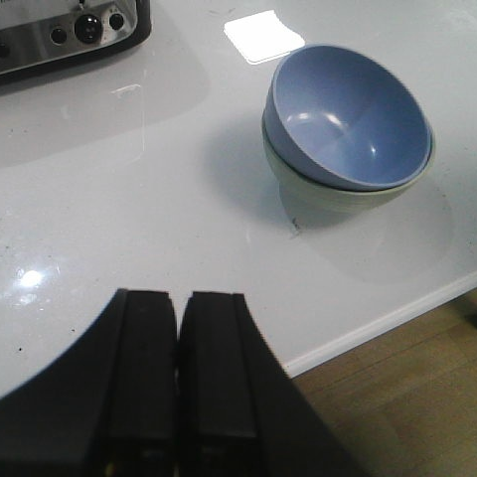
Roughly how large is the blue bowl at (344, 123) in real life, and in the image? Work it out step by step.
True span ≈ 13.5 cm
Edges: (268, 94), (431, 148)
Span in the image = √((431 − 268)² + (148 − 94)²) = 172 px
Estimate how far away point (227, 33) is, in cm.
55.7
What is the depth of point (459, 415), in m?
1.003
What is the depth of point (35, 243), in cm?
39.6
